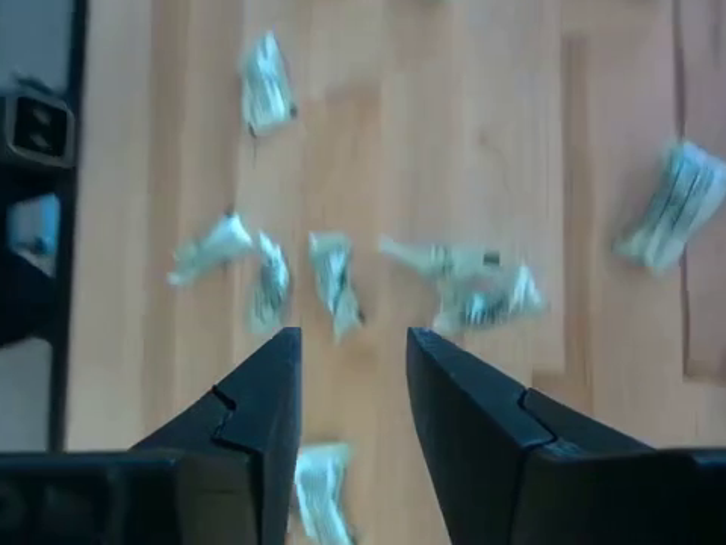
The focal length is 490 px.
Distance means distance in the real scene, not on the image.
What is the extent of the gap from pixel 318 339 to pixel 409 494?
0.089 metres

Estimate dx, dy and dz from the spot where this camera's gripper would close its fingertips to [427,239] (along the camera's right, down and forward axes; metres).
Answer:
(0.031, -0.034, 0.141)

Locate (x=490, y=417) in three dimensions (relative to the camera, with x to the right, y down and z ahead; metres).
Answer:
(0.018, 0.020, 0.071)

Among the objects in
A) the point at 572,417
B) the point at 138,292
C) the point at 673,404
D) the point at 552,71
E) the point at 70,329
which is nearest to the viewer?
the point at 572,417

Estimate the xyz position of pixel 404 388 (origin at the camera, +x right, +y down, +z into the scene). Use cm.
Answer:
(2.0, 5.8, 25.0)

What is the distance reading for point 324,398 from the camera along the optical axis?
0.867ft

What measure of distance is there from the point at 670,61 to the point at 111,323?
0.342 meters

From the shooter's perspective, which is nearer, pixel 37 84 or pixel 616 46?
pixel 616 46

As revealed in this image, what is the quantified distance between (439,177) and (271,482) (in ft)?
0.672

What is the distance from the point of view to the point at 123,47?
1.093ft

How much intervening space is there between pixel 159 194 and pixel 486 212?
8.11 inches

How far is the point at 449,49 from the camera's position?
9.99 inches

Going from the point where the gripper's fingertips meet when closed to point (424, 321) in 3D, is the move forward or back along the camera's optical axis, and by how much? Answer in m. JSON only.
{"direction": "forward", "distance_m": 0.139}

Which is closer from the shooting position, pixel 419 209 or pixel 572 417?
pixel 572 417

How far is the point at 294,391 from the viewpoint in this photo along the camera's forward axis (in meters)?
0.086

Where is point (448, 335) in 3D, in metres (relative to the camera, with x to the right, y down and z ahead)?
(0.040, 0.030, 0.243)

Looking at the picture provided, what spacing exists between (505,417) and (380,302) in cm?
18.7

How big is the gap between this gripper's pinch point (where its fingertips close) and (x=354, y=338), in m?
0.152

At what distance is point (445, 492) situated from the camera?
0.089 metres

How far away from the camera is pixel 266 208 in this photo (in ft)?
0.932

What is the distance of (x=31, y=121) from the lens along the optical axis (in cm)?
30.6

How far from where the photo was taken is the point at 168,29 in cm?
31.9

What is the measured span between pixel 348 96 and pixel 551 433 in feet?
0.784

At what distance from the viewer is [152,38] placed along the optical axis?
0.324m

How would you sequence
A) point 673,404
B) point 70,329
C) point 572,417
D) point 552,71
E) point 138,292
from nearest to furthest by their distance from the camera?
point 572,417
point 673,404
point 552,71
point 138,292
point 70,329

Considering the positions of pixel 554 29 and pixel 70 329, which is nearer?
pixel 554 29

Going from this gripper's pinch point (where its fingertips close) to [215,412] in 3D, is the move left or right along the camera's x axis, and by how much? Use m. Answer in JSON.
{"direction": "left", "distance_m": 0.021}
